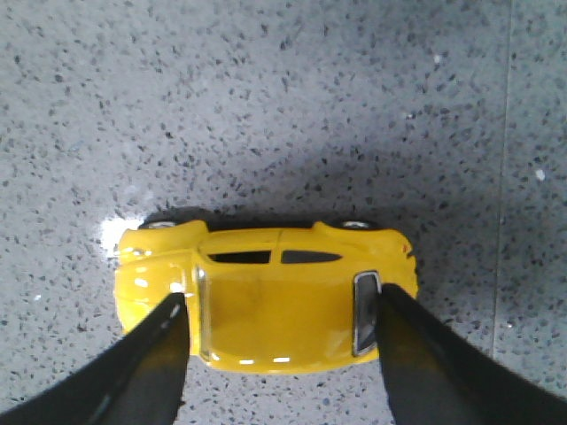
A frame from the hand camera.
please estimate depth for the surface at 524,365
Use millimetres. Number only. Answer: 165
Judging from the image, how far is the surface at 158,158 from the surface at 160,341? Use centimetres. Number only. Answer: 8.7
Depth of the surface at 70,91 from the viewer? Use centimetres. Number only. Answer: 16.1
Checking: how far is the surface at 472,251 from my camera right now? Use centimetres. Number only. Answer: 16.0
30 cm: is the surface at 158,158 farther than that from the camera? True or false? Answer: false
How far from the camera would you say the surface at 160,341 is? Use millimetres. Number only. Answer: 91
